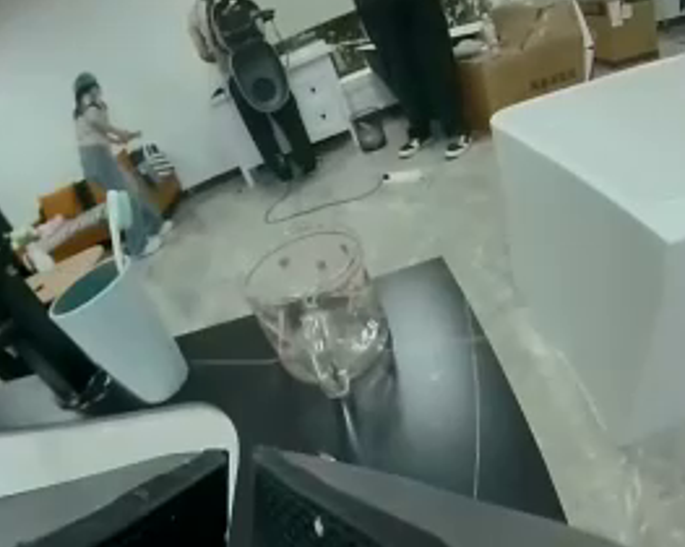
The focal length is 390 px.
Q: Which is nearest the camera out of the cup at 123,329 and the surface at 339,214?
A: The cup at 123,329
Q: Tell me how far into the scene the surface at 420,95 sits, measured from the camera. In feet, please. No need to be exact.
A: Approximately 8 ft
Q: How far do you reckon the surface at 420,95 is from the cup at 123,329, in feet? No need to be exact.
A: Approximately 8 ft
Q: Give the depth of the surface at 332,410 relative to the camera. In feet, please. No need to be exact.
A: Approximately 1 ft
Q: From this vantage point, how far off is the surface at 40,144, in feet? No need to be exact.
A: Approximately 10 ft
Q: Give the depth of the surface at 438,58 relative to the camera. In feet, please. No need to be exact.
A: Approximately 7 ft
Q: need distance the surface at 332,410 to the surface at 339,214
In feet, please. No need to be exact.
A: Approximately 6 ft
